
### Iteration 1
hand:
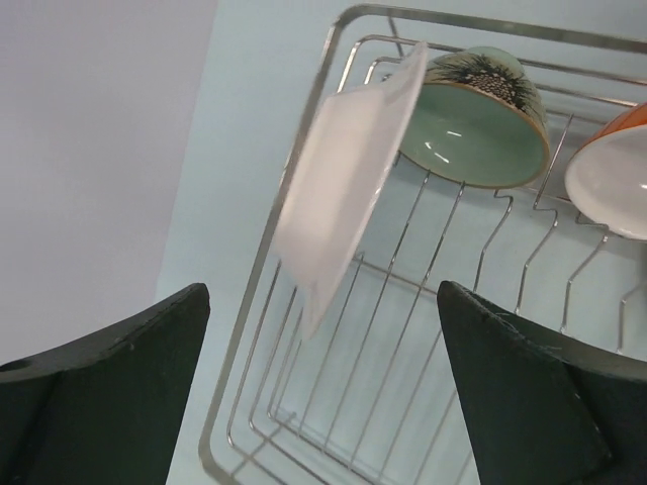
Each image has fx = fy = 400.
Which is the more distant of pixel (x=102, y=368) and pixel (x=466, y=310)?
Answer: pixel (x=466, y=310)

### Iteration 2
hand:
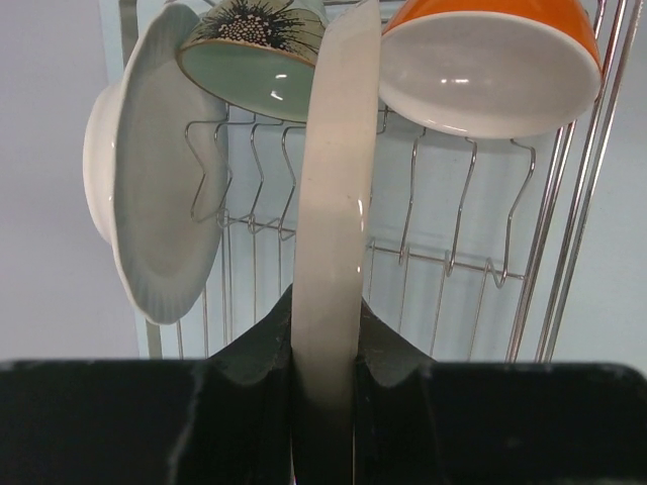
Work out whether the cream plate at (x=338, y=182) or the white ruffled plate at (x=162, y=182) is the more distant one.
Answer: the white ruffled plate
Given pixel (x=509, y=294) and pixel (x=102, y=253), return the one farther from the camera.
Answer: pixel (x=102, y=253)

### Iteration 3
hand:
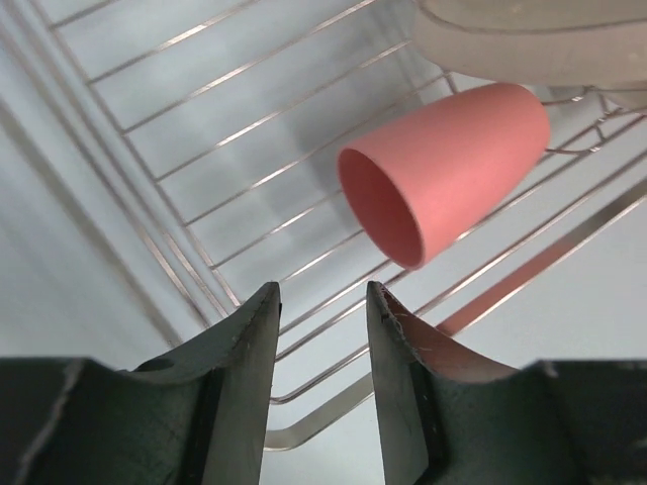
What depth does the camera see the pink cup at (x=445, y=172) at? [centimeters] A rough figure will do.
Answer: 19 cm
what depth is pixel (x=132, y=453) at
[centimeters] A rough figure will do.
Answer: 4 cm
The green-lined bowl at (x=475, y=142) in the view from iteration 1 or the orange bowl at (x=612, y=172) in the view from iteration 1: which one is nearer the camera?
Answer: the orange bowl
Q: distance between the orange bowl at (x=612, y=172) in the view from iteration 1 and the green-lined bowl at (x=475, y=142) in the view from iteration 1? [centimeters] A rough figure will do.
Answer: 9 cm
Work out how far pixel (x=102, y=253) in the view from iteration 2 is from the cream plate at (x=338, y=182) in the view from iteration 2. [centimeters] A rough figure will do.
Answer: 50 cm
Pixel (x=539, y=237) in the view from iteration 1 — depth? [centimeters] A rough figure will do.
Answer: 33 cm
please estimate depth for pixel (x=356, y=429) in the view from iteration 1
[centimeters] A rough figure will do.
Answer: 40 cm
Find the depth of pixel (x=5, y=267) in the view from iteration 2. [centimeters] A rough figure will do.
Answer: 40 cm
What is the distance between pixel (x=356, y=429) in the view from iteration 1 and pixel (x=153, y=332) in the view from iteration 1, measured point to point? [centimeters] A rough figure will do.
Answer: 35 cm
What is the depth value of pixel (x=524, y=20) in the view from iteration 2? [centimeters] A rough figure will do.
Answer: 15 cm
